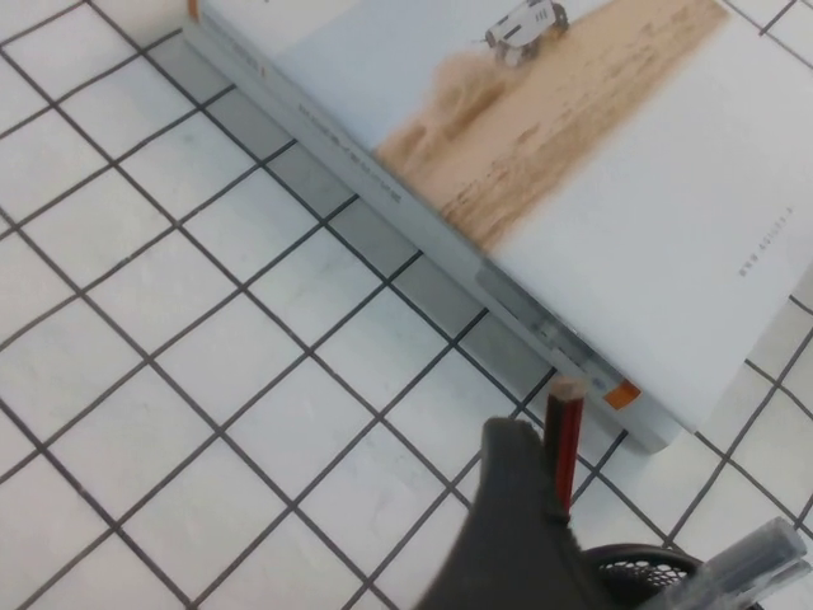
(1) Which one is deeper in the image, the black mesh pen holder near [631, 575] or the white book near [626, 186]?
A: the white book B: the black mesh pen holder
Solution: A
